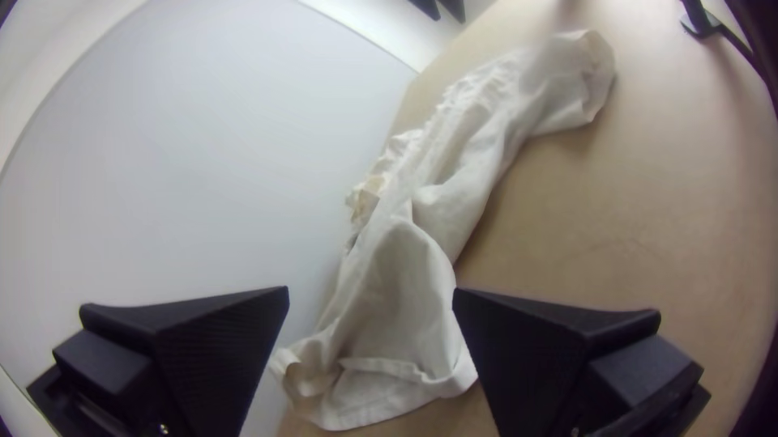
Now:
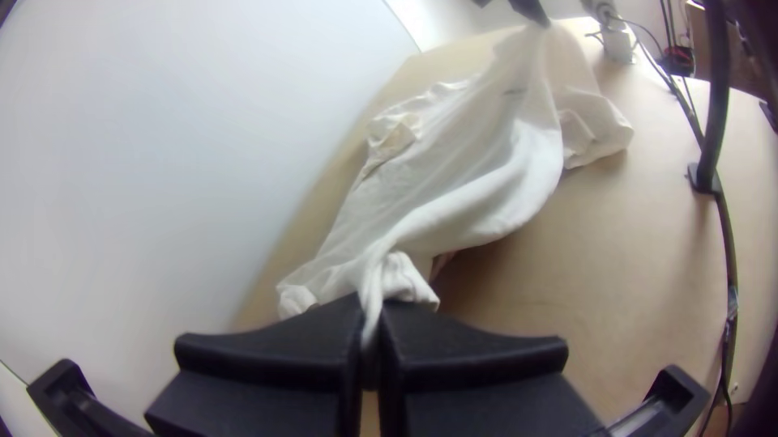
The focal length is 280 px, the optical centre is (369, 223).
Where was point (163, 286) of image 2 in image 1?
hidden
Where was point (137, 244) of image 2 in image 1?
hidden
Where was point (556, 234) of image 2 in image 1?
[580, 162]
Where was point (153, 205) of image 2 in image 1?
[197, 284]
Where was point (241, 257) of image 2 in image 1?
[296, 319]
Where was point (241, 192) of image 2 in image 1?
[282, 256]
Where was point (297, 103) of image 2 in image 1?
[314, 160]
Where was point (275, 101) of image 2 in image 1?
[292, 164]
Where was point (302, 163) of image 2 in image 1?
[336, 215]
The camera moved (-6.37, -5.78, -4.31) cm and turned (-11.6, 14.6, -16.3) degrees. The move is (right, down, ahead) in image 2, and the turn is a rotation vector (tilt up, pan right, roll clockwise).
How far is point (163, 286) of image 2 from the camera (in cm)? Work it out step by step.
In image 1: hidden, so can't triangulate
Depth ≈ 51.4 cm
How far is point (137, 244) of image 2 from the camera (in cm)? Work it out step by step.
In image 1: hidden, so can't triangulate
Depth ≈ 46.9 cm
